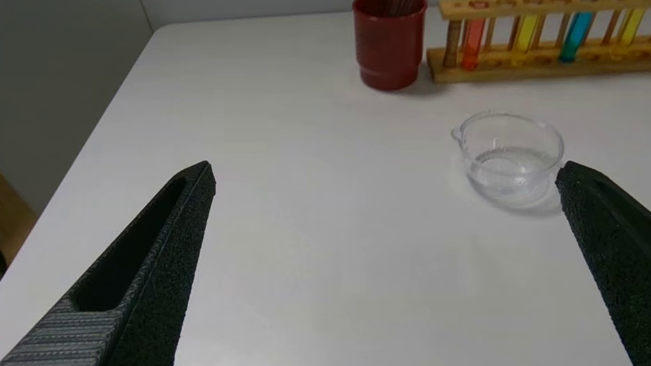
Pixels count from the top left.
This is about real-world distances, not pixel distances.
The distance of pixel (470,126) from pixel (120,193) is about 33 cm.
The camera depth at pixel (470,126) is 39 cm.
Pixel (636,90) and pixel (437,197) are 28 cm apart.
When pixel (437,197) and pixel (606,191) are compared by camera distance, the farther is pixel (437,197).
